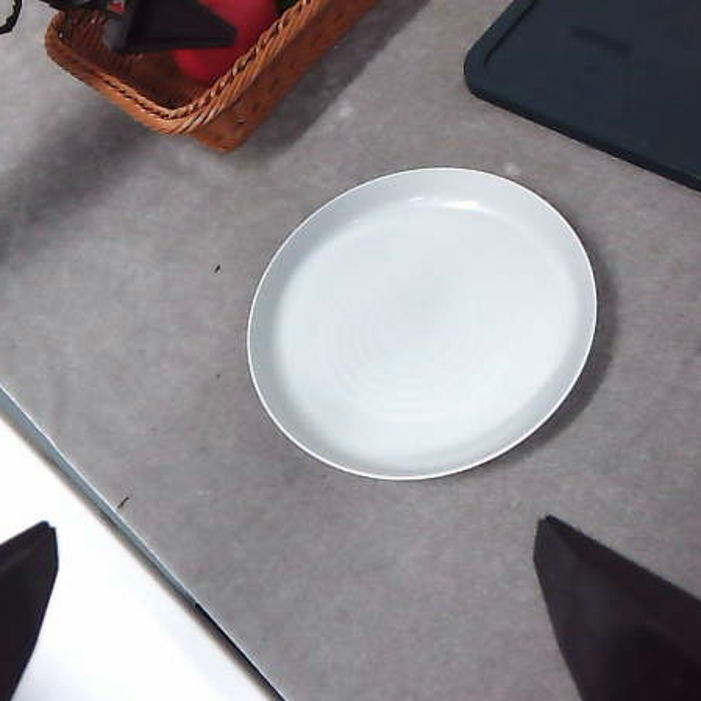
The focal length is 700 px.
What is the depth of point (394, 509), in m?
0.35
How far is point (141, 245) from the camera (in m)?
0.49
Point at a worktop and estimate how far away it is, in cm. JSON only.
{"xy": [99, 313], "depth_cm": 47.6}
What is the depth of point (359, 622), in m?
0.34
